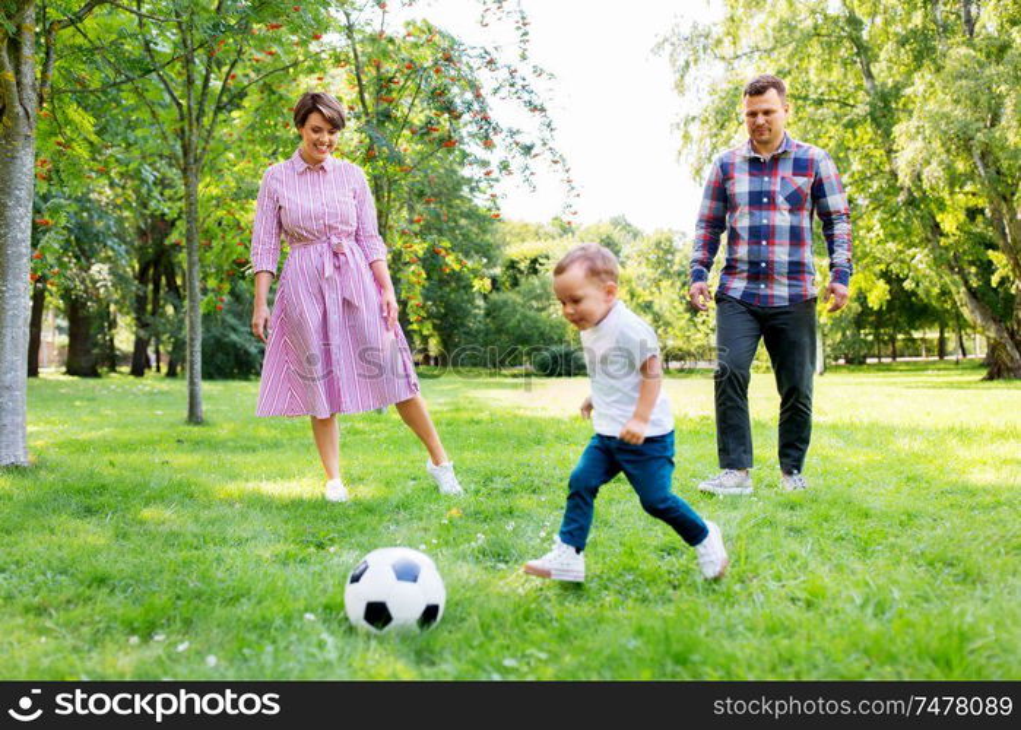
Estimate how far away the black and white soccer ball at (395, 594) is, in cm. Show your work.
Endpoints: (343, 591), (446, 591)
Physical span ≈ 33.0 cm
Apparent span = 446 − 343 = 103 px
Focal length ≈ 780 px
Depth = focal length × physical span ÷ apparent span = 780 × 33.0 ÷ 103 = 249.9 cm
